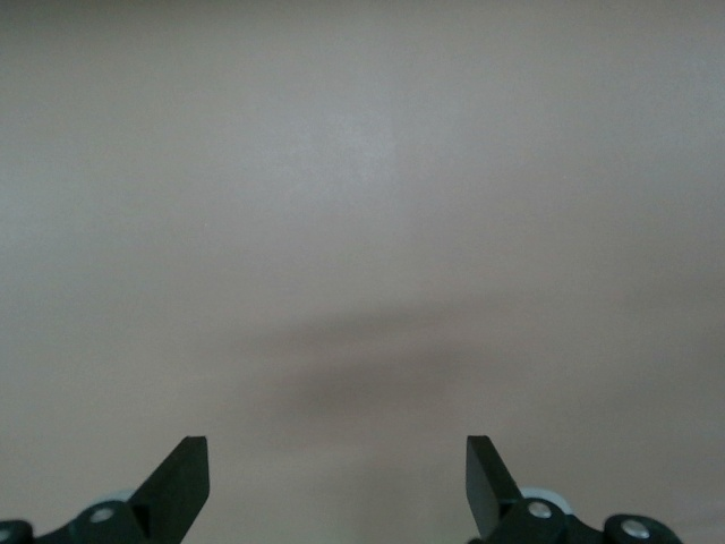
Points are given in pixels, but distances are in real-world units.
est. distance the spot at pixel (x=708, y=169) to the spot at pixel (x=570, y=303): 255 mm
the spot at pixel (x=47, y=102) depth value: 567 mm
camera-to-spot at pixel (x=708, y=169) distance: 588 mm
